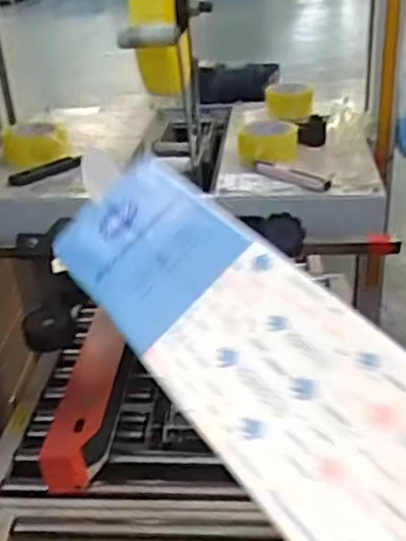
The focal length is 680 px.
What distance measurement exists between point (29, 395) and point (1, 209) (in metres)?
0.45

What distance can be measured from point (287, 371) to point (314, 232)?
0.68m

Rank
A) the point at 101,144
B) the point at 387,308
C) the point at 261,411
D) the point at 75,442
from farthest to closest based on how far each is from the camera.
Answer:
the point at 387,308 → the point at 101,144 → the point at 75,442 → the point at 261,411

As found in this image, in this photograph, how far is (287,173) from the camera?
105.9cm

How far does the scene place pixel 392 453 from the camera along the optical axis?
0.26m

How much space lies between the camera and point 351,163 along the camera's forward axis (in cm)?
116.5

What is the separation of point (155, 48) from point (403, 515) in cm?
85.0

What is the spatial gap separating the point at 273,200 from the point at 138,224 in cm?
62.6

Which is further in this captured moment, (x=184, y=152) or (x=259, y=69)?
(x=259, y=69)

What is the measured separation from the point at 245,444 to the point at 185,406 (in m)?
0.04

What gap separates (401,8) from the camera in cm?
116.6

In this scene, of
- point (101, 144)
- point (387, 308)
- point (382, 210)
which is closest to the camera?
point (382, 210)

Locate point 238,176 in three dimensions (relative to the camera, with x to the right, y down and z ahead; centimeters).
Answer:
(5.6, -14.8, 107.8)

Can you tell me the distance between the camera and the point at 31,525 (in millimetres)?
1067

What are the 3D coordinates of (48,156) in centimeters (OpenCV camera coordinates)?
(-27.3, -20.1, 122.1)

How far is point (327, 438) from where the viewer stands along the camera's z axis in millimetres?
275

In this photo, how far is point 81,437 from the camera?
110.9 cm

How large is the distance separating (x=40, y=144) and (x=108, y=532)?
2.212ft

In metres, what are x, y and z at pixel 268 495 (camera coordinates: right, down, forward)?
(0.027, 0.094, 0.277)

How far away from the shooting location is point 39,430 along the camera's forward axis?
4.179 ft

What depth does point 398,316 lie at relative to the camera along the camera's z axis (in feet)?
7.80

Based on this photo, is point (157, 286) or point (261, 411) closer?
point (261, 411)

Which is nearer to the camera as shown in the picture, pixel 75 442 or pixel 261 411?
pixel 261 411
